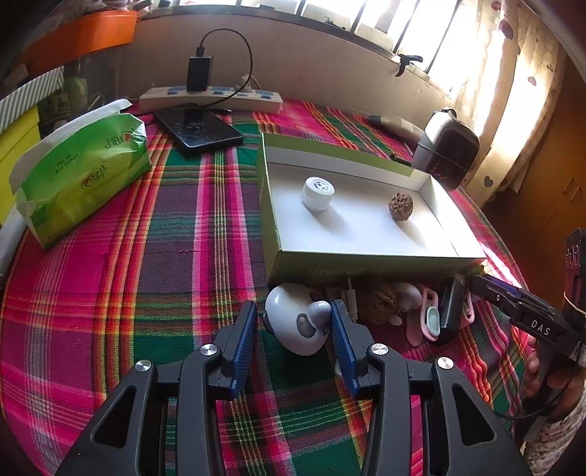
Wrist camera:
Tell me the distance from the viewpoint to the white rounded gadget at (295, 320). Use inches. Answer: 4.3 in.
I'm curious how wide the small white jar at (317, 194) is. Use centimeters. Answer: 2.6 cm.
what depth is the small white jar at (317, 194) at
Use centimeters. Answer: 18.4 cm.
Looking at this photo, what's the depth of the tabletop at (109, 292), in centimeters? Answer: 10.6 cm.
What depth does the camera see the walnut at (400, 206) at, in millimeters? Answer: 213 mm.
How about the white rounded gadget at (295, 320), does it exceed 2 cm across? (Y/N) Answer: Y.
